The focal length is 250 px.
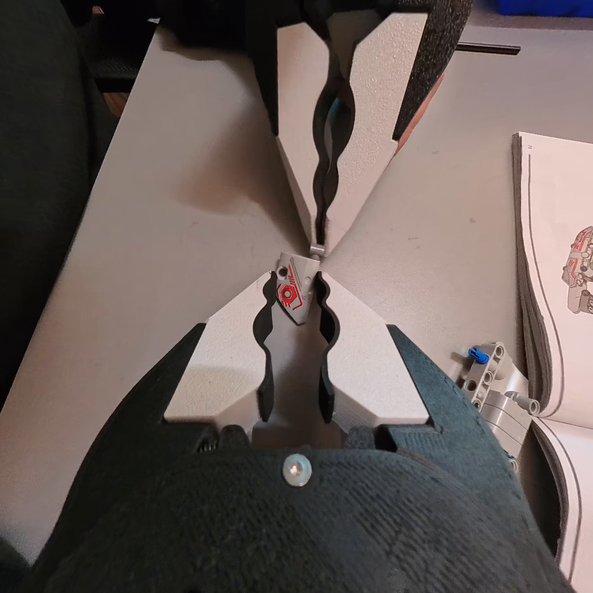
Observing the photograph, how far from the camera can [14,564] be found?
11.7 cm

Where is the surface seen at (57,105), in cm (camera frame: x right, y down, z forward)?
(-15.3, -12.2, 16.0)

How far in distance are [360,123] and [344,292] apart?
0.075m

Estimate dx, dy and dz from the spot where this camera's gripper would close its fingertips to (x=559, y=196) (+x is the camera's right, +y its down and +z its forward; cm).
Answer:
(17.8, -5.3, 1.6)

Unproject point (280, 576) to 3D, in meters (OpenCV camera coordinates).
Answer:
(-0.002, 0.042, 0.038)

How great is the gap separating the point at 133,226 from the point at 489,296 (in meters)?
0.233

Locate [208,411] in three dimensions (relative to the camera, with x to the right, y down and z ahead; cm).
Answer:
(-2.3, 3.0, 6.4)

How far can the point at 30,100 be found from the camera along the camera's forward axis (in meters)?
0.147

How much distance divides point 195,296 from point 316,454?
0.126 m

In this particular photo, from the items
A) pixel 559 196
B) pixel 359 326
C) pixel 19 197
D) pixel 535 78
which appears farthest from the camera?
pixel 535 78

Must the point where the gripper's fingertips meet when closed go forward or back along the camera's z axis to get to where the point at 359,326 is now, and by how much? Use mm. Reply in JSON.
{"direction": "back", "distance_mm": 60}

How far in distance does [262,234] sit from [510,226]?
16.6 cm

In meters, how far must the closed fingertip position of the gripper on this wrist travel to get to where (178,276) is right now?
0.075

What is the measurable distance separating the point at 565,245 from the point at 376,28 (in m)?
0.169

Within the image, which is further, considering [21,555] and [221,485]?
[21,555]

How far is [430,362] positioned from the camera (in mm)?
78

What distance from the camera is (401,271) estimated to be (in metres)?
0.158

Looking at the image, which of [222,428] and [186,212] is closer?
[222,428]

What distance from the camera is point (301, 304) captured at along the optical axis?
0.472 feet

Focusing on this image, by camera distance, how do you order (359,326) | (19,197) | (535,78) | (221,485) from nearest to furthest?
(221,485) < (359,326) < (19,197) < (535,78)

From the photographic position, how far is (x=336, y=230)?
13.7cm

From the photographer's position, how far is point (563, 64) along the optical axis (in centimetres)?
20.6

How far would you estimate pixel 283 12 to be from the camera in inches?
4.21

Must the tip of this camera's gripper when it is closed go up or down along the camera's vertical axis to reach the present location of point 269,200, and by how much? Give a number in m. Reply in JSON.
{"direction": "up", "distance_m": 0.052}

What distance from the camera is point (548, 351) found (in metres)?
0.129

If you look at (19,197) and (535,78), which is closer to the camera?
(19,197)

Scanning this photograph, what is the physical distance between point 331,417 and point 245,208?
0.143 meters
